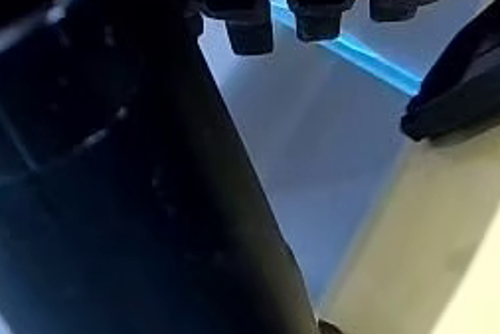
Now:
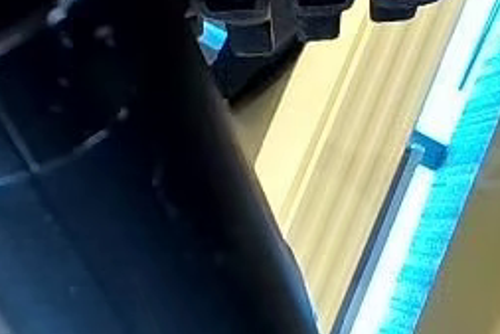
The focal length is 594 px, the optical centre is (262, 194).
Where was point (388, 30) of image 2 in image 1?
out of view
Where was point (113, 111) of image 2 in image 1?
on the gripper
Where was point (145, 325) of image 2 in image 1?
on the gripper
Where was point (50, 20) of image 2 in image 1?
on the gripper
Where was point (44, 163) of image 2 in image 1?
on the gripper
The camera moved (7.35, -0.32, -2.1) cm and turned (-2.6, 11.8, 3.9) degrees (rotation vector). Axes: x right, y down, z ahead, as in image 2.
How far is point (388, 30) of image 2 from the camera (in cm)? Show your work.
Match in image 1: out of view, so can't triangulate
Depth ≈ 31.2 cm
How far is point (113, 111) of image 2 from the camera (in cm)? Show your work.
Match in image 1: it moves with the camera, so can't triangulate
Depth ≈ 6.0 cm
